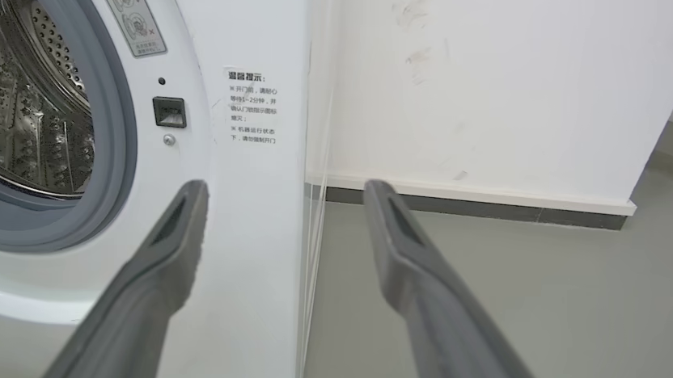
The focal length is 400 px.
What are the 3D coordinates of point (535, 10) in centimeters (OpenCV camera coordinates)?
(35.9, -32.6, 75.1)

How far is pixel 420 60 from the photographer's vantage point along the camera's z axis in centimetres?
81.9

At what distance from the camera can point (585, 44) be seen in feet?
2.544

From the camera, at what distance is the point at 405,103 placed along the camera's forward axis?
87.1 centimetres

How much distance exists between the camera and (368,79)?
85.1 cm

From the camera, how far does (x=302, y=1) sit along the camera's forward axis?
206 mm

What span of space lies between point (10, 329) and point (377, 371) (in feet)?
1.675

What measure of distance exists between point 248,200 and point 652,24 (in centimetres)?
83.4

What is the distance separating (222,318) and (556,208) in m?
0.851

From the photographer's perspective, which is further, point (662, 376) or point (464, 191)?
point (464, 191)

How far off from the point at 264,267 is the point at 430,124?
0.660 meters

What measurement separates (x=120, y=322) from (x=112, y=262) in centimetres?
34.6

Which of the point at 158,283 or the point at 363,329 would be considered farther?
the point at 363,329

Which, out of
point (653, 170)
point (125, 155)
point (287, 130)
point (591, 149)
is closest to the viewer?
point (287, 130)

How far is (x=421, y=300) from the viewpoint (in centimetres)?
8.0

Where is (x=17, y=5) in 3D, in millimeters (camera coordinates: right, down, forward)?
(-525, -305, 567)

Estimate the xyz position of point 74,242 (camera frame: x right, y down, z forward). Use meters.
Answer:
(-0.249, 0.052, 0.350)

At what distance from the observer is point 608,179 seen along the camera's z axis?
917 mm

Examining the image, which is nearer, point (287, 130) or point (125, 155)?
point (287, 130)

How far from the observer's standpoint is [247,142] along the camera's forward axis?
0.834 ft

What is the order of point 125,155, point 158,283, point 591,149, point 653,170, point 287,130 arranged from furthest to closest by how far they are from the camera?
point 653,170 → point 591,149 → point 125,155 → point 287,130 → point 158,283

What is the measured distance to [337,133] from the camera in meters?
0.925

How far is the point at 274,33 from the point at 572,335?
759 millimetres
